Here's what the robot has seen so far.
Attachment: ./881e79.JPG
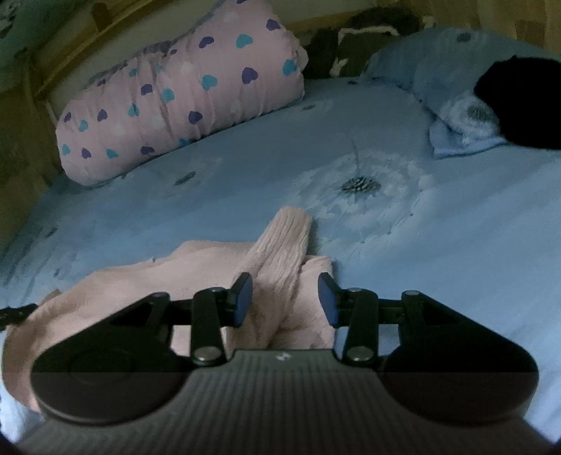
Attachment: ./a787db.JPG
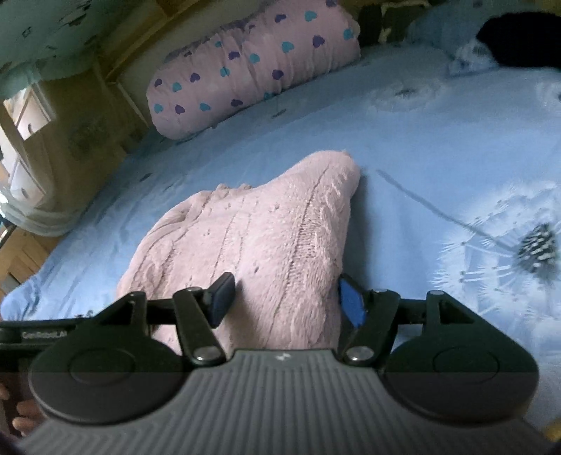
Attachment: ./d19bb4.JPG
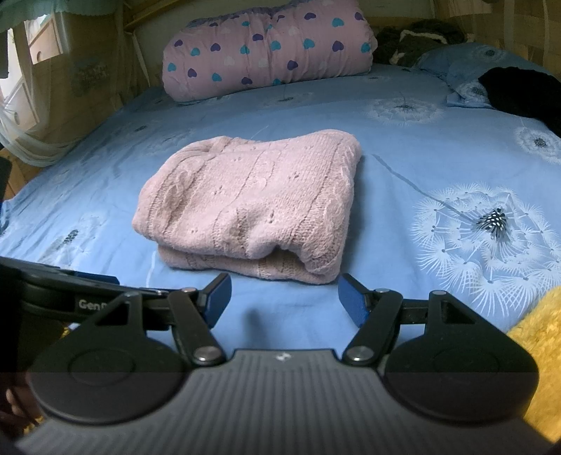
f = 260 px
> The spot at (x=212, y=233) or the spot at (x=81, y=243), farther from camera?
the spot at (x=81, y=243)
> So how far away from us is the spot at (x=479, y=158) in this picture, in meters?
~0.301 meters
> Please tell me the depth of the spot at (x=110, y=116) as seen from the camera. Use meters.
~1.226 meters
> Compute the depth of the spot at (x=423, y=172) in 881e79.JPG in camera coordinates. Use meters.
~0.275 meters
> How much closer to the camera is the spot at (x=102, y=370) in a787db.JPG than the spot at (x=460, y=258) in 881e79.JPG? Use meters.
0.137 meters
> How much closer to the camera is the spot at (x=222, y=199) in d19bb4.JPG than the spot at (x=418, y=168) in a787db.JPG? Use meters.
0.055 meters
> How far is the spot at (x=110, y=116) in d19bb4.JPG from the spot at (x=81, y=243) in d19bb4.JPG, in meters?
~1.346 meters
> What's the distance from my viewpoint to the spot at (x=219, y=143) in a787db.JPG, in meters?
~0.739 meters
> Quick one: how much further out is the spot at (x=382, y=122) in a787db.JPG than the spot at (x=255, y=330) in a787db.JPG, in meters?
~0.263 meters
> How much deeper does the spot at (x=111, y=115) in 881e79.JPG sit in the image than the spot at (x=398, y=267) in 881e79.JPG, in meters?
~0.409 meters
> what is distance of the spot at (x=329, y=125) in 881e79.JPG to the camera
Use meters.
~0.491 meters
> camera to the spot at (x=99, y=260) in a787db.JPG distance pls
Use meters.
~0.543 meters
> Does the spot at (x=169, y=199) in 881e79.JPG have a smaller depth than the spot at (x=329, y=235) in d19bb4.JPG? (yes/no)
no
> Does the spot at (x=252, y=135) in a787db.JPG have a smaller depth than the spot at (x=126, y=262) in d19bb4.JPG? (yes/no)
no
